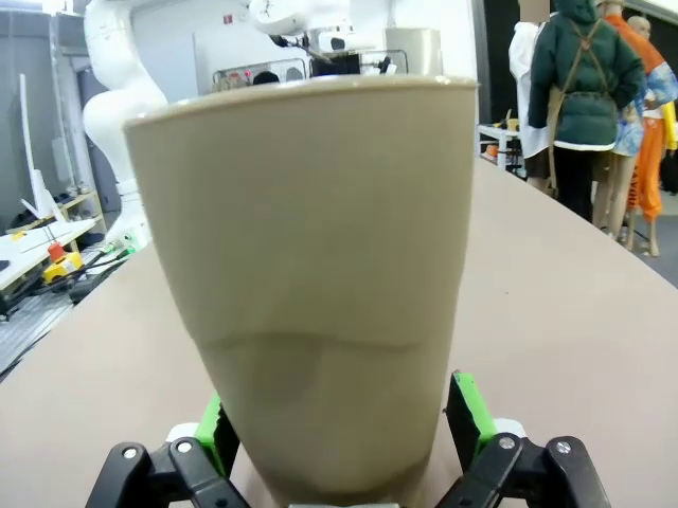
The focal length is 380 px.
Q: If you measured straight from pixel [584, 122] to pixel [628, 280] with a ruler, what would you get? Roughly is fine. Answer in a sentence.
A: From pixel [584, 122] to pixel [628, 280] it is 1508 mm.
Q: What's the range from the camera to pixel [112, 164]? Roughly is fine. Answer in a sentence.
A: The distance between the lens and pixel [112, 164] is 696 mm.
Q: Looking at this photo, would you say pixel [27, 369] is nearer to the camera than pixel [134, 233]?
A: yes
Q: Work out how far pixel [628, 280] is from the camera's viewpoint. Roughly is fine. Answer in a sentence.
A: The distance between the lens and pixel [628, 280] is 283 mm.
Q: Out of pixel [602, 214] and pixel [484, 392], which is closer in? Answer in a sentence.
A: Between pixel [602, 214] and pixel [484, 392], the lens is nearest to pixel [484, 392].
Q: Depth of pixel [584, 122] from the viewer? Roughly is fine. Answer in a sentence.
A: From the viewpoint of this photo, pixel [584, 122] is 1371 mm away.
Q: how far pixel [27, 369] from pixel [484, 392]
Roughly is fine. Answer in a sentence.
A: Between pixel [27, 369] and pixel [484, 392], the distance is 350 mm.
